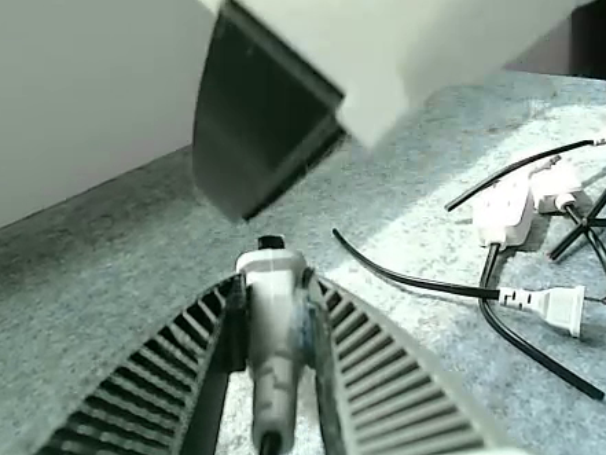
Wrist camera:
Input: Are the camera and the white plug at <271, 341> separated by more than 16 cm?
Output: no
Input: The loose two-prong plug at <547, 304> is how far from the white plug at <271, 341>, in cm? Digits only.
Output: 22.1
Input: Who's closer to the camera, the grey-carpeted counter at <10, 347> or point <588, 62>?
Output: grey-carpeted counter at <10, 347>
Input: Please compute the straight-line distance between the grey-carpeted counter at <10, 347> and point <357, 369>. (in cm) Digits only.
Output: 30.0
Input: Compute the depth of the loose two-prong plug at <547, 304> in camera coordinates. (in cm) Digits only.
Output: 30.7
Input: Which lies at a shorter distance from the camera: point <591, 195> or point <96, 32>?
Output: point <591, 195>
